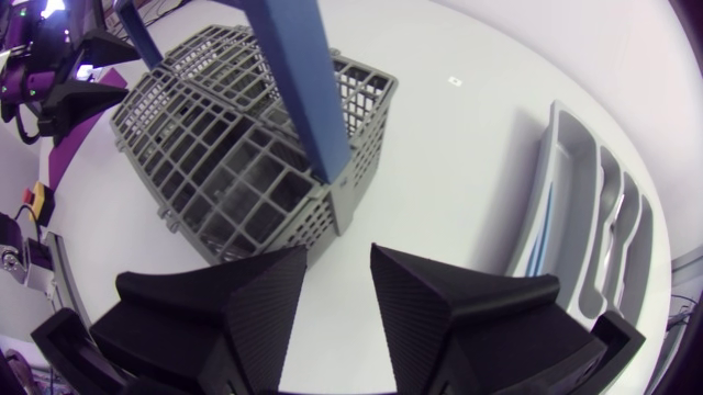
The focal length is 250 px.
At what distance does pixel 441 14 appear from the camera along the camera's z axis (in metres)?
0.395

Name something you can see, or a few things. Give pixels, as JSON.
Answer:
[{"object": "basket", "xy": [236, 155]}, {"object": "organizer", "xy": [593, 235]}]

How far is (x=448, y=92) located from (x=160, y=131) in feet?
1.058

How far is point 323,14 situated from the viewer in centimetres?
39.5

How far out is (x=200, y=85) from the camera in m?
0.150

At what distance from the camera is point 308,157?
0.372 ft

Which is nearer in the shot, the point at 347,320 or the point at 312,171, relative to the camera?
the point at 312,171

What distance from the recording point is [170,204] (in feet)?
0.371

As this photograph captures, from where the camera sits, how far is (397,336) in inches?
3.10

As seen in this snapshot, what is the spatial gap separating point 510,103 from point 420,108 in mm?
150

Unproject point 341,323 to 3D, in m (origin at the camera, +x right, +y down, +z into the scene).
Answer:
(0.000, 0.119, 0.192)

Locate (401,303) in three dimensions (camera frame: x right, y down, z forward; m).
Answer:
(0.020, 0.039, 0.074)

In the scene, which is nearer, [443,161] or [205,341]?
[205,341]

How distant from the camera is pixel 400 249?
217mm

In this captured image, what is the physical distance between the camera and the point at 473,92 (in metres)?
0.296

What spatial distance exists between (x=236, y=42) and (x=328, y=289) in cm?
22.7

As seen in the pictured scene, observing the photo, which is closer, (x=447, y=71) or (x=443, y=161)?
(x=443, y=161)

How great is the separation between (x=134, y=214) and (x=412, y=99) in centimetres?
39.2
